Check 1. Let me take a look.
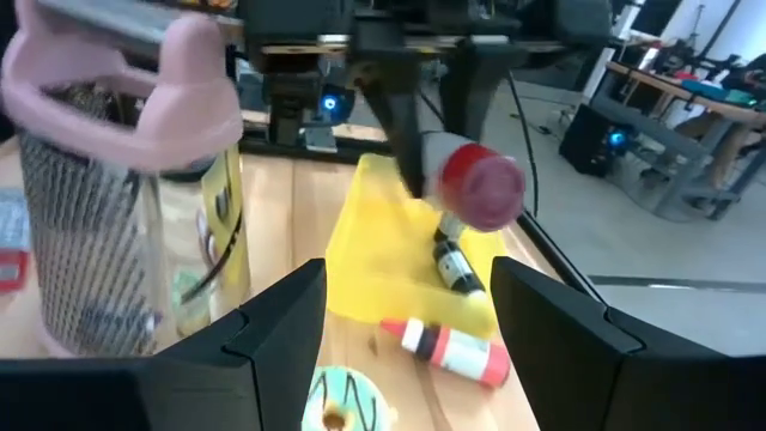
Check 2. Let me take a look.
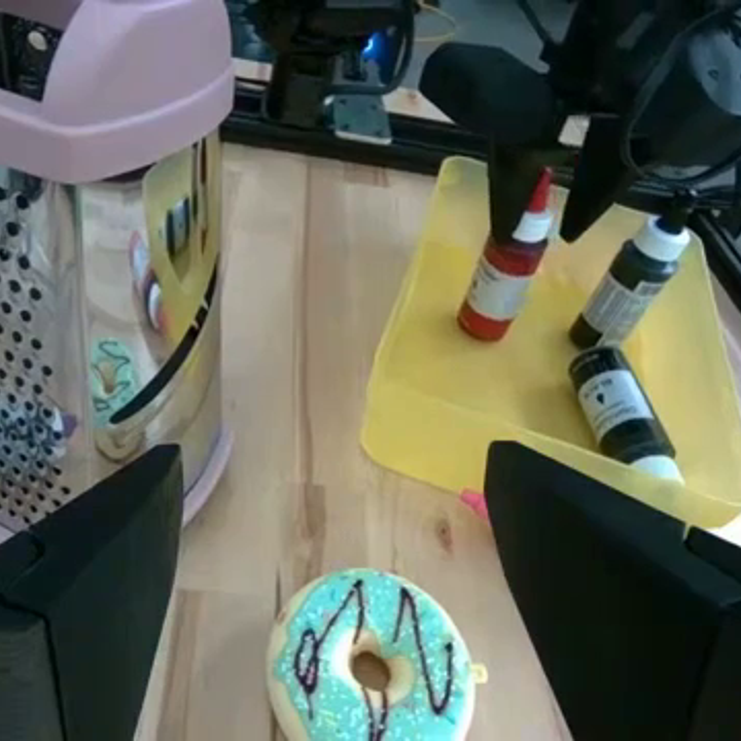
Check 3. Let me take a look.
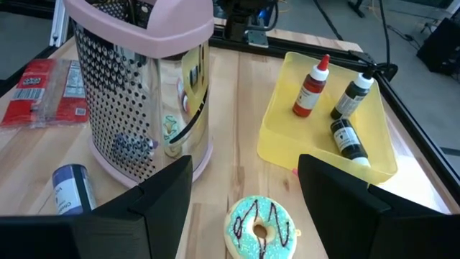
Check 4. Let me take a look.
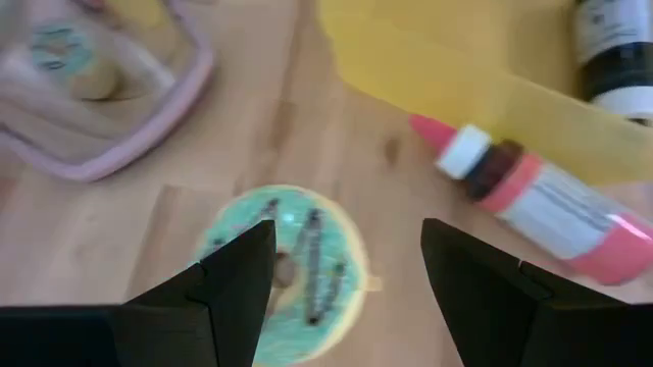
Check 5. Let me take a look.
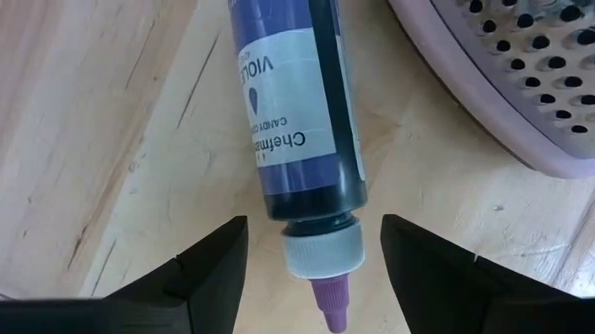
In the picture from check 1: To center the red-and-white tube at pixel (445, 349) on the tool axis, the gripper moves 1.9 in right and 7.2 in down.
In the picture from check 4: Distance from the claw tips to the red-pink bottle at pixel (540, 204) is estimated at 3.9 in.
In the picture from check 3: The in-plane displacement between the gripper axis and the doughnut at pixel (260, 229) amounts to 1.0 in right and 5.9 in down.
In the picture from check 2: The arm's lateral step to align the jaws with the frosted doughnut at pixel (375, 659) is 1.0 in right.
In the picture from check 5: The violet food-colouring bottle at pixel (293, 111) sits 3.7 in from the camera.
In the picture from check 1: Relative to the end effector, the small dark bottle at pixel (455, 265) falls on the right.
